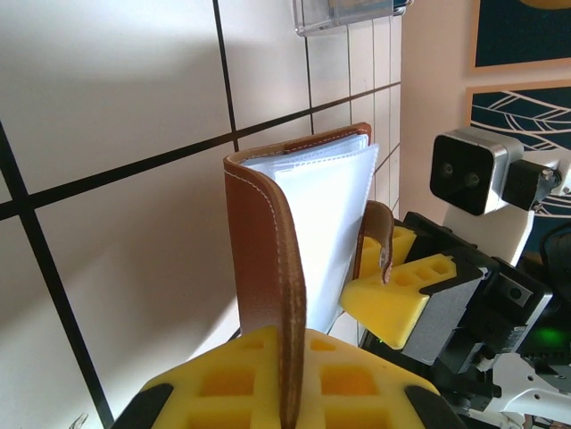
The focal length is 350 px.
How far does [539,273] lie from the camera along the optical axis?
23.2cm

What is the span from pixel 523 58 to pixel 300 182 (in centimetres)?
62.3

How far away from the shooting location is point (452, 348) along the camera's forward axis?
0.206 metres

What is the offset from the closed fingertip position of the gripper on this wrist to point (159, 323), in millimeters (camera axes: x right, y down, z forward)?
(-50, 7, 44)

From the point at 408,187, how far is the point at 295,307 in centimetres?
66.5

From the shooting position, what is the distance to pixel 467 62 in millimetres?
578

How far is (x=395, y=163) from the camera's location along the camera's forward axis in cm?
59.6

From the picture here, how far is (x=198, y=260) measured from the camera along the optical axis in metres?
0.156

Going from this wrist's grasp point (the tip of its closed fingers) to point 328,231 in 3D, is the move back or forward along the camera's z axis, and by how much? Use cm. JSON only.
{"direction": "forward", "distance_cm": 4.7}

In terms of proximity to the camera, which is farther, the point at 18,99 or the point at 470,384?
the point at 470,384

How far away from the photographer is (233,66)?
0.167m

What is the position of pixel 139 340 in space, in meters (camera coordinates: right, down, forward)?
(-0.053, 0.046, 0.129)

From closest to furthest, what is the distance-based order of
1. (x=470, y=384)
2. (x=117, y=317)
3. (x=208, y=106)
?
(x=117, y=317)
(x=208, y=106)
(x=470, y=384)

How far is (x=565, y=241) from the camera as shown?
0.228 meters

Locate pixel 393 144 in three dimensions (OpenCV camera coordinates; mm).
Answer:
(177, -116, 568)

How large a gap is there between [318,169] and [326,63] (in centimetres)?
19.0

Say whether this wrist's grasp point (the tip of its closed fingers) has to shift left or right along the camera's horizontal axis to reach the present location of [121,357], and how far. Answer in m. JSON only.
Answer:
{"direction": "left", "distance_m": 0.058}

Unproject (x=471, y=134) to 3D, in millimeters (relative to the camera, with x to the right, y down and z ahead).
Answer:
(109, -48, 203)

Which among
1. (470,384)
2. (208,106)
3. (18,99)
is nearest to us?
(18,99)

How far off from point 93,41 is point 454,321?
202 millimetres

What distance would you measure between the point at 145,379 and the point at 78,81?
106 mm

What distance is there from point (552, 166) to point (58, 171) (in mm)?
224

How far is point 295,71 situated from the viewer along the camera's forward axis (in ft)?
0.750

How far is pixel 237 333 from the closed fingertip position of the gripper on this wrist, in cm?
10.3

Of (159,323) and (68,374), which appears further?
(159,323)

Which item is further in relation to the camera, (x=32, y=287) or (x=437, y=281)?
(x=437, y=281)

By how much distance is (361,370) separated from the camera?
70 mm
